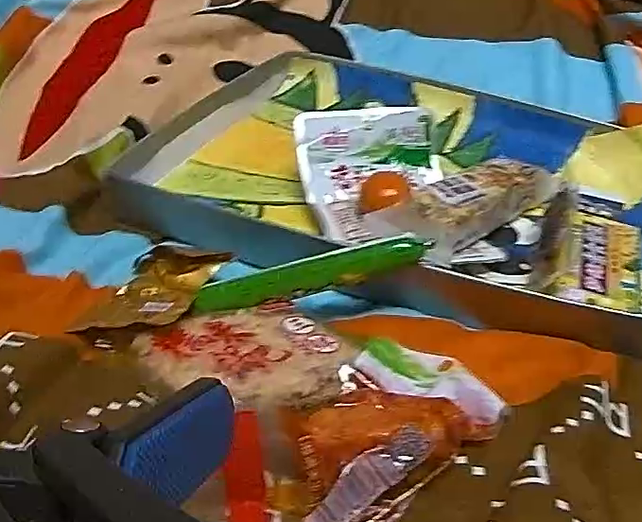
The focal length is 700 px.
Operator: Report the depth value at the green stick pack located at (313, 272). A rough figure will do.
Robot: 35 centimeters
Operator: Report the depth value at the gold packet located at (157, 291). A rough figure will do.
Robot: 35 centimeters
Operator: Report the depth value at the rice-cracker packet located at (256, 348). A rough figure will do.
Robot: 31 centimeters
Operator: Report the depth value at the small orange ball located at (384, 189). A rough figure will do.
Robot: 43 centimeters
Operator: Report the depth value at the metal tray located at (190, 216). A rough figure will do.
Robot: 42 centimeters
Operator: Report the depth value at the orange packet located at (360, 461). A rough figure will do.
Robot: 24 centimeters
